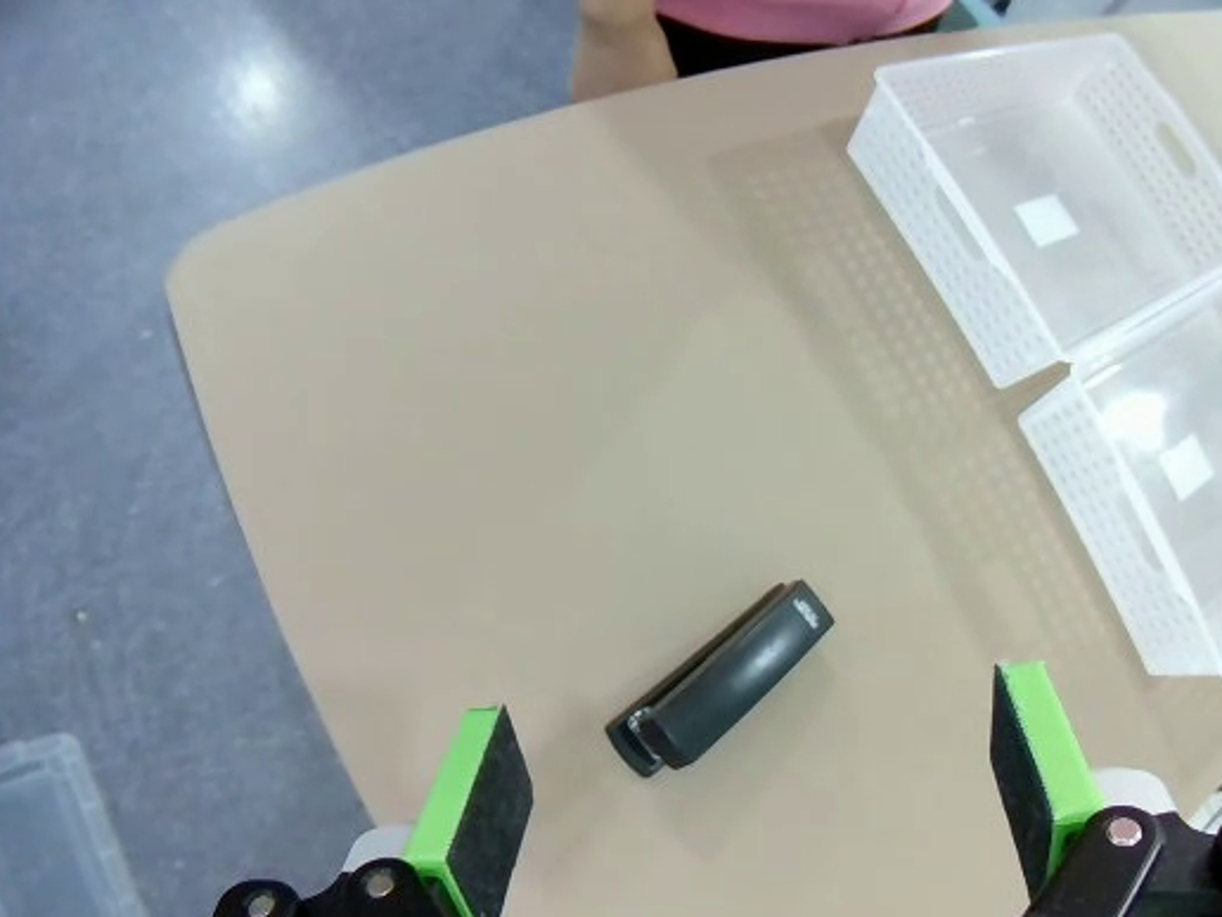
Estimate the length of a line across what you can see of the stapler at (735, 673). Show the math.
Real span ≈ 12.1 cm
Endpoints: (628, 762), (821, 603)
Span in the image = √((821 - 628)² + (762 - 603)²) = 250 px
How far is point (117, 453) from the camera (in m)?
1.178
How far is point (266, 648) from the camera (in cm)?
115.7
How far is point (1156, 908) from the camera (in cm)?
8.3
